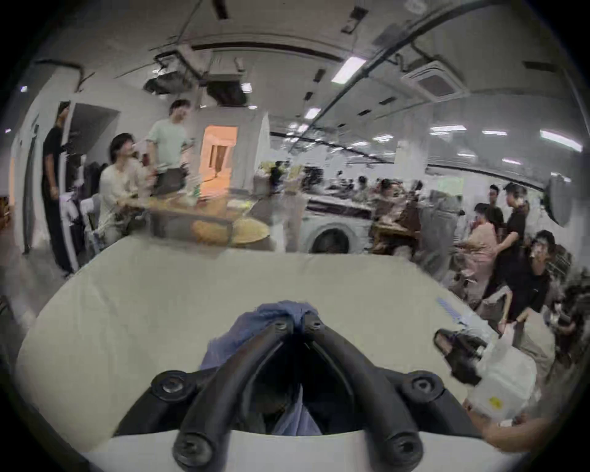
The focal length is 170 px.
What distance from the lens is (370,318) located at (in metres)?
0.56

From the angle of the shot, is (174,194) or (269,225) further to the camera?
(269,225)

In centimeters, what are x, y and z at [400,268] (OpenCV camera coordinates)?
(69.3, 21.1, 100.9)

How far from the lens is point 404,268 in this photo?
3.354 ft

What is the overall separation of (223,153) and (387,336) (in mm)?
6309

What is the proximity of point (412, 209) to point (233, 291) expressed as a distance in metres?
1.60

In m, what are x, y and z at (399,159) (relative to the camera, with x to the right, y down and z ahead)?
(4.037, -2.999, 5.627)

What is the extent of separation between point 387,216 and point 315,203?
42.98 inches

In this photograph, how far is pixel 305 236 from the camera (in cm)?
132.8

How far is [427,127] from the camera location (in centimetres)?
460.7

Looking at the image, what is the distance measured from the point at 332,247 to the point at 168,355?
4.354ft

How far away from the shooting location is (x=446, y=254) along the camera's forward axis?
992mm

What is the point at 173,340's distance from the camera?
0.34 metres

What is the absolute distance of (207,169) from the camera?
5273 mm

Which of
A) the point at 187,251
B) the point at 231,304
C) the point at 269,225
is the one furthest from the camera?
the point at 269,225

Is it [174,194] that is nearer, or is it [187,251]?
[187,251]

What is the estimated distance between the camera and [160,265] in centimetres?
60.8

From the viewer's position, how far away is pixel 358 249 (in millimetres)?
1454

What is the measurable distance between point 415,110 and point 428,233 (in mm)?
6690

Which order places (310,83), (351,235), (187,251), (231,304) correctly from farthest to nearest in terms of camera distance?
(310,83), (351,235), (187,251), (231,304)

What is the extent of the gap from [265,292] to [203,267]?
1.003 ft

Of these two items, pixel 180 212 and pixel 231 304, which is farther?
pixel 180 212

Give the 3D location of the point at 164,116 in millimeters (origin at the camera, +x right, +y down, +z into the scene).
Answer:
(-3966, -3648, 3487)
